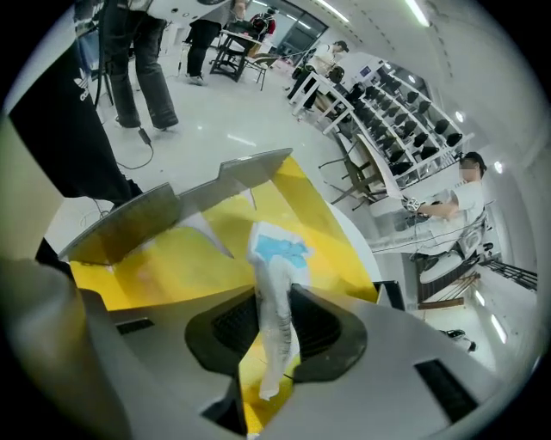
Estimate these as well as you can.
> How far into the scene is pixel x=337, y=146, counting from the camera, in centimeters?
Around 231.2 cm.
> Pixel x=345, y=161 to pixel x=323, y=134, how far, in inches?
Around 49.7 in.
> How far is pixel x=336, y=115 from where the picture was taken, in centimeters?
Around 280.9 cm.
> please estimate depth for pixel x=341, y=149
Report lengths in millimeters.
Around 2368 mm.
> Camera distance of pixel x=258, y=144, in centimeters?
Around 119.4 cm.
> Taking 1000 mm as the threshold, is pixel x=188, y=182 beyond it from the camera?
No.
